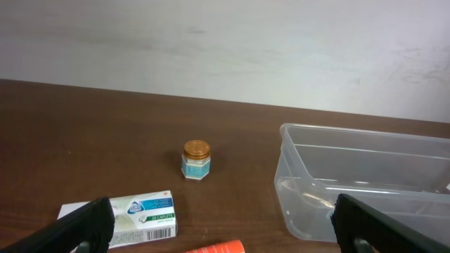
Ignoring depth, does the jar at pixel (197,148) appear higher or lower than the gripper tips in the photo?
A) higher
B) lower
A
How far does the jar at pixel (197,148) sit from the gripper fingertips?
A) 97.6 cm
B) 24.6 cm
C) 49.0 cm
B
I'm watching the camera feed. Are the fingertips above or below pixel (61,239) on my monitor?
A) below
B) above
B
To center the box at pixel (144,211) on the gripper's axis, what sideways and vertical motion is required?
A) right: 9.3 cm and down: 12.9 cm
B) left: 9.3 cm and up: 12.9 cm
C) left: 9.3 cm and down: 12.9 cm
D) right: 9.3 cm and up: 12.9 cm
C
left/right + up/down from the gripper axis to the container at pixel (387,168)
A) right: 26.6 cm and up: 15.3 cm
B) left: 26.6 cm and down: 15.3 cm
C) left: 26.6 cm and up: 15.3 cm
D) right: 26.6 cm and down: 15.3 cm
D
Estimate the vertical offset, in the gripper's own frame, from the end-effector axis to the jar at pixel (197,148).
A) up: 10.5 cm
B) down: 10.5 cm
B
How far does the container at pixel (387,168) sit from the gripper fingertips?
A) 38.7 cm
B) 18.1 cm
A
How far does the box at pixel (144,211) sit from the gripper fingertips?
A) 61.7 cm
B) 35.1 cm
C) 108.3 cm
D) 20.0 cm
D
